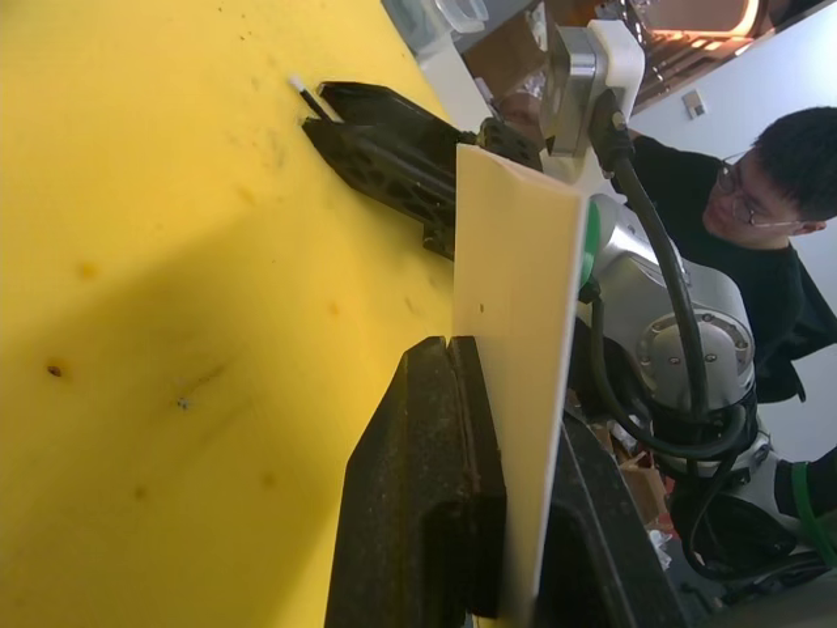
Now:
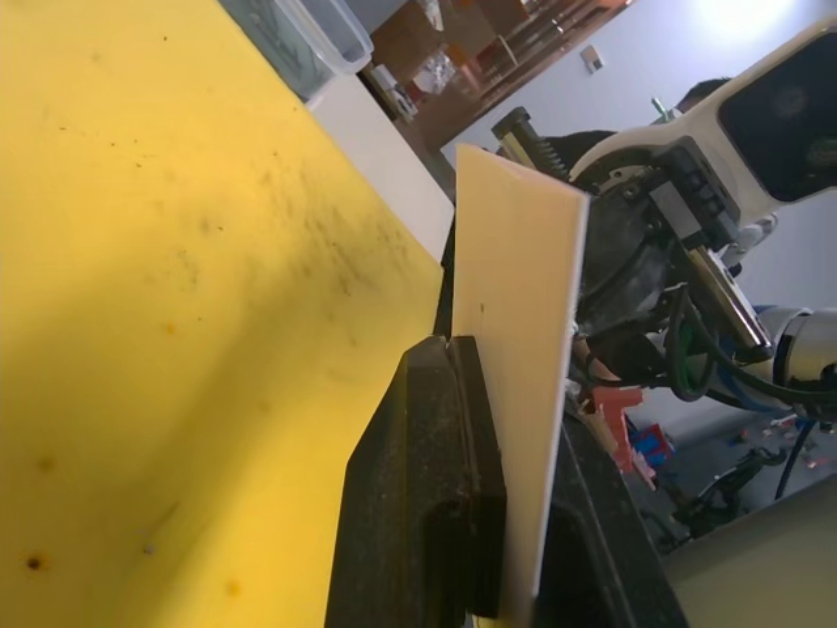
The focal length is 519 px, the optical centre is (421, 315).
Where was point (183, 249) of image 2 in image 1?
[274, 130]
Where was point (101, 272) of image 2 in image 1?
[186, 117]
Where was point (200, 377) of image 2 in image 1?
[270, 254]
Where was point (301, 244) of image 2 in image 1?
hidden
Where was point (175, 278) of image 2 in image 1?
[261, 152]
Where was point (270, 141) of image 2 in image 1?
[374, 73]
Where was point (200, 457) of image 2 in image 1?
[257, 331]
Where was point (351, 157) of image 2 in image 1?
hidden
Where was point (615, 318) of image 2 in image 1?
moved
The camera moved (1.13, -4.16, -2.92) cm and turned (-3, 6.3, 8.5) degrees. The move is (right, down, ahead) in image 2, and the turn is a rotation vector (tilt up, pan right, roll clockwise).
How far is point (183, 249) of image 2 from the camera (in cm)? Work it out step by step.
In image 1: (274, 130)
Lens distortion: small
Corrected for the turn = (274, 130) rotated by (3, -6.3, -8.5) degrees = (177, 120)
Disparity in y = 120 - 249 = -129 px
Pixels from centre = 120 - 315 = -195 px
Depth = (focal length · move down - pixels from centre · move ahead) / disparity = (519 · (-4.16) - (-195) · (-2.92)) / (-129) = (-2159.04 - 569.4) / (-129) = -2728.44 / (-129) = 21.2 cm
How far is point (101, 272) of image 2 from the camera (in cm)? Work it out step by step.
In image 1: (186, 117)
Lens distortion: small
Corrected for the turn = (186, 117) rotated by (3, -6.3, -8.5) degrees = (76, 116)
Disparity in y = 116 - 272 = -156 px
Pixels from centre = 116 - 315 = -199 px
Depth = (focal length · move down - pixels from centre · move ahead) / disparity = (519 · (-4.16) - (-199) · (-2.92)) / (-156) = (-2159.04 - 581.08) / (-156) = -2740.12 / (-156) = 17.6 cm
